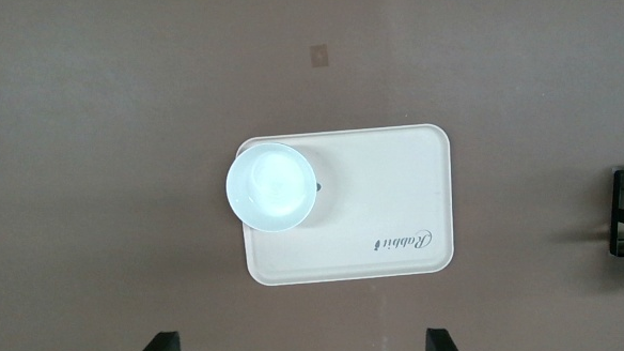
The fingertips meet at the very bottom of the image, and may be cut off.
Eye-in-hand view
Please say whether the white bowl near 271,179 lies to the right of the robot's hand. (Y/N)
N
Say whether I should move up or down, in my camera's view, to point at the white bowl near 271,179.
up
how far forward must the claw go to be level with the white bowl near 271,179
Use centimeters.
about 42.7 centimeters
